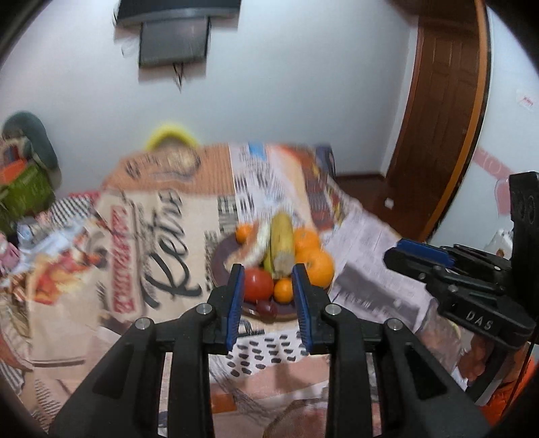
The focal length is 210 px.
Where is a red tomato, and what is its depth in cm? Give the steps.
Position in the image: (259, 282)
Opposite edges: (259, 268), (259, 300)
Size in the image = 300 - 268 = 32 px
Actual size: about 4.1 cm
Depth = focal length * actual size / size in the image = 210 * 4.1 / 32 = 26.9 cm
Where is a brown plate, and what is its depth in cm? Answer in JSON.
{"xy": [227, 245], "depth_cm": 33.9}
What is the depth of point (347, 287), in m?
0.312
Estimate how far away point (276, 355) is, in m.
0.214
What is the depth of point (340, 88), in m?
1.326
